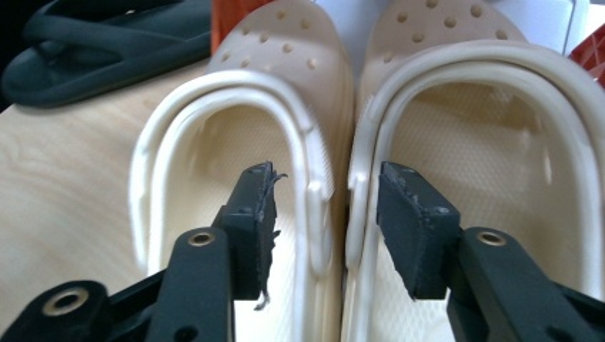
Query: Is the spot at pixel <380, 289> in excess of 30 cm from the lens? Return a boolean.
Result: False
Query: Find the depth of the spot at pixel <253, 232>. Tell me briefly.
Result: Depth: 7.4 cm.
Query: I need the actual distance from the spot at pixel <253, 232> to the spot at pixel <229, 232>, not the on-screen one. Tell me briefly.
Result: Around 0.6 cm.
